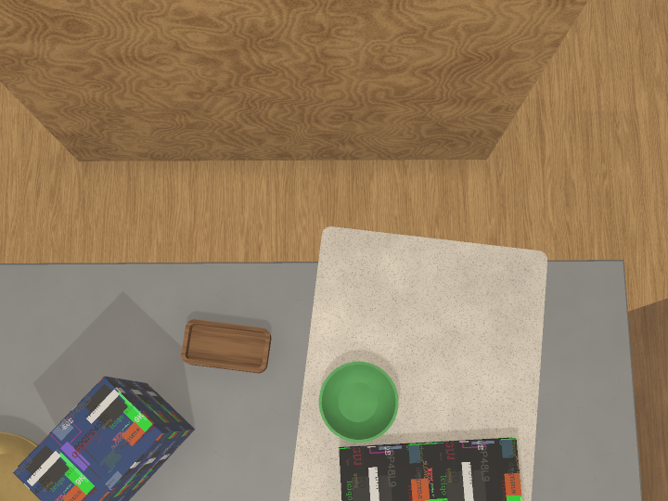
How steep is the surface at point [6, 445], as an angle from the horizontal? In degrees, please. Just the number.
37
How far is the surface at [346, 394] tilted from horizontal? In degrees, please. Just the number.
0
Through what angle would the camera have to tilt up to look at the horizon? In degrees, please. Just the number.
79
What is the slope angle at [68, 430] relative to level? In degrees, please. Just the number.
0
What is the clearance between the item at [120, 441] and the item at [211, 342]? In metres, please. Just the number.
0.044
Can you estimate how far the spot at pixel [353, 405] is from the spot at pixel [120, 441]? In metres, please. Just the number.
0.269
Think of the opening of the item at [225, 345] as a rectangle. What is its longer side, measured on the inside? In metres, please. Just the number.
0.082
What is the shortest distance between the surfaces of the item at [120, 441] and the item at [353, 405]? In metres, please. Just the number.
0.134
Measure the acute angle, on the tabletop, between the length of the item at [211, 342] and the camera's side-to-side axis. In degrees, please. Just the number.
7
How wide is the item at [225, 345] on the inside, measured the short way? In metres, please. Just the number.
0.038
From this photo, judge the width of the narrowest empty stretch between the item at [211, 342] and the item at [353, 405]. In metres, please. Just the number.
0.063
